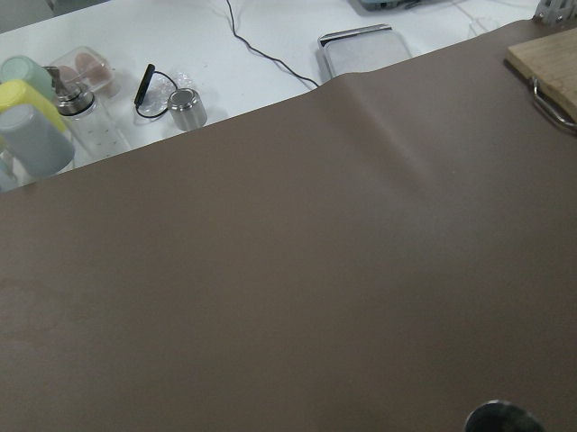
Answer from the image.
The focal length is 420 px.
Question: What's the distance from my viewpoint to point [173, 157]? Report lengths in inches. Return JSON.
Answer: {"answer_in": 21.9}

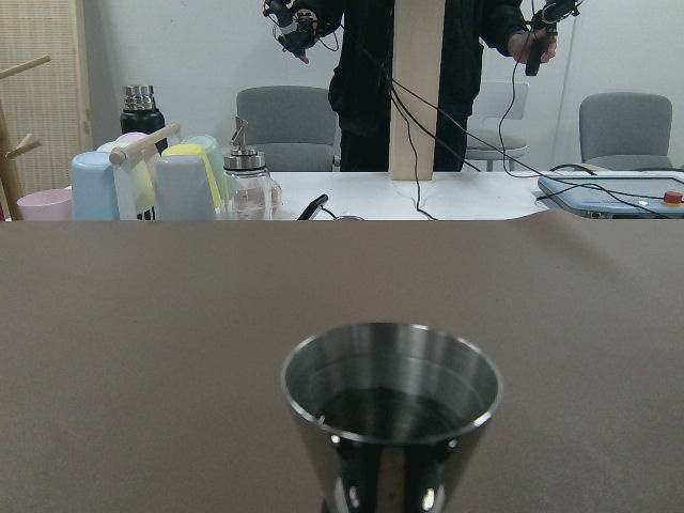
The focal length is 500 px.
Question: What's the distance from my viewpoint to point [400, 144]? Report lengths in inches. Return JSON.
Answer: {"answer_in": 44.6}

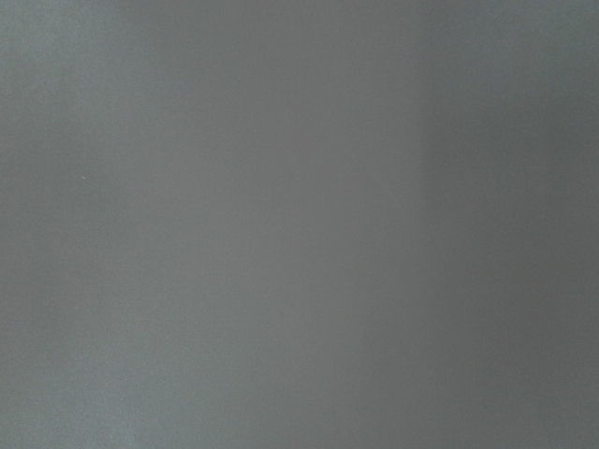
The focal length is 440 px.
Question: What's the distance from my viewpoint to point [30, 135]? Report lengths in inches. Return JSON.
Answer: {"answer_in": 13.8}

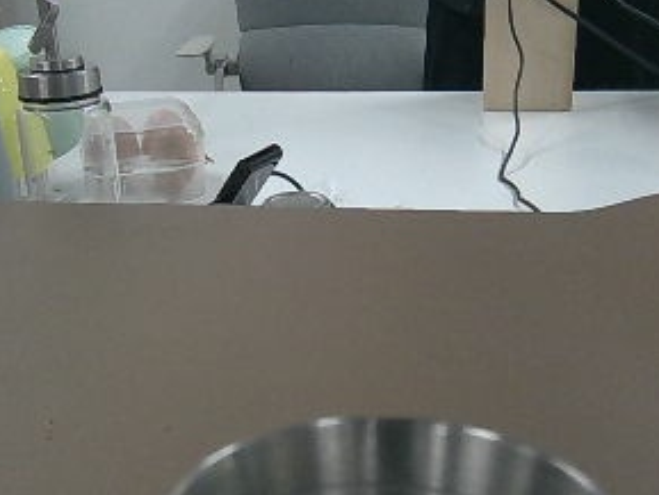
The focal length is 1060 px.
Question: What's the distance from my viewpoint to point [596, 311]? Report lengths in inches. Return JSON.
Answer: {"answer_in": 17.8}

